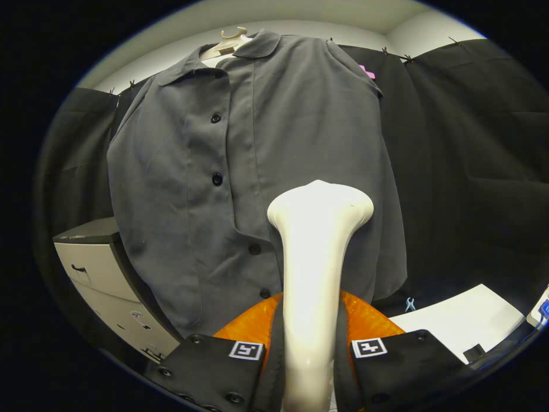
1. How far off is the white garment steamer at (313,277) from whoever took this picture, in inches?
4.3 in
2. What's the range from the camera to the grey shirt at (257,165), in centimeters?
24.3 cm
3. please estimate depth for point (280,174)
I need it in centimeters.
24.2 cm
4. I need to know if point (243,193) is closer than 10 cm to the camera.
no
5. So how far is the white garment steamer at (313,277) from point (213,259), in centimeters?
18.9 cm
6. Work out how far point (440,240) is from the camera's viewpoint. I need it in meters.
0.715 m
